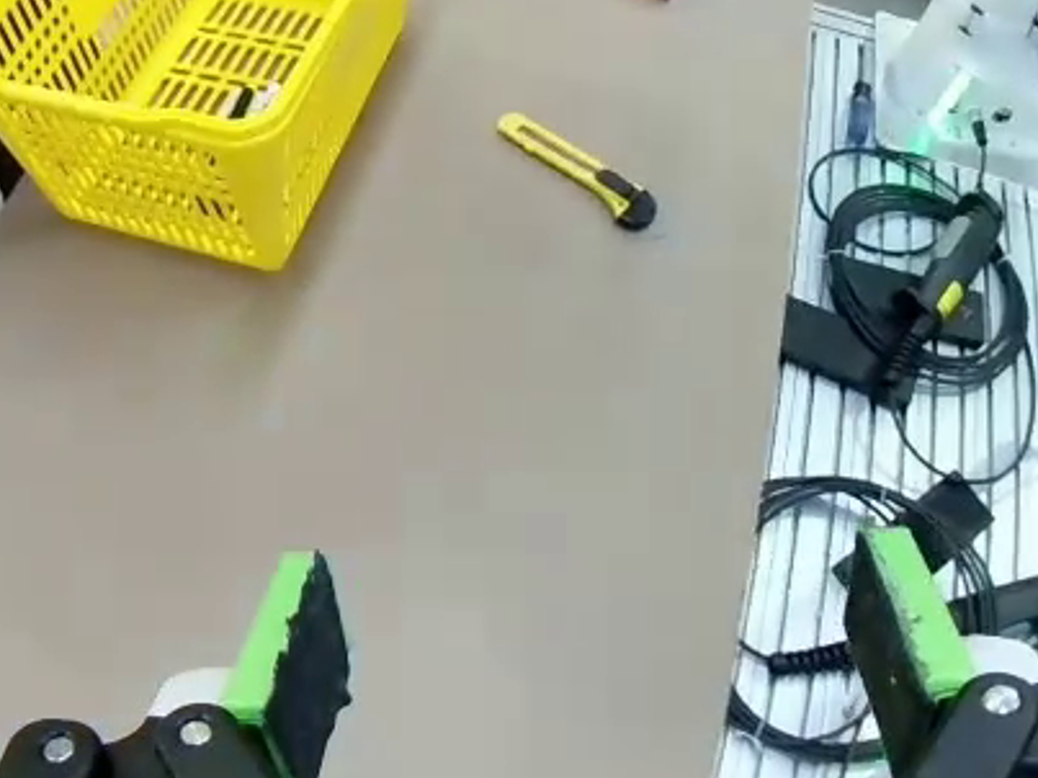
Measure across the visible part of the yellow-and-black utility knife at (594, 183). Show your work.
Actual size ~ 14.3 cm
Edge pixels: (501, 124), (653, 221)
Apparent size = sqrt((653 - 501)**2 + (221 - 124)**2) = 180 px
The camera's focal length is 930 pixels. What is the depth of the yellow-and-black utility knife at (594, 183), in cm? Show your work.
Distance = focal length * actual size / apparent size = 930 * 14.3 / 180 = 73.9 cm
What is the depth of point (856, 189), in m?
0.94
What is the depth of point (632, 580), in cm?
54.2
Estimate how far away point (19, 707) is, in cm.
44.5
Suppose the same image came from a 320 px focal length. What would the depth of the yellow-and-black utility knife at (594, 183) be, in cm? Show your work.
Distance = focal length * actual size / apparent size = 320 * 14.3 / 180 = 25.4 cm
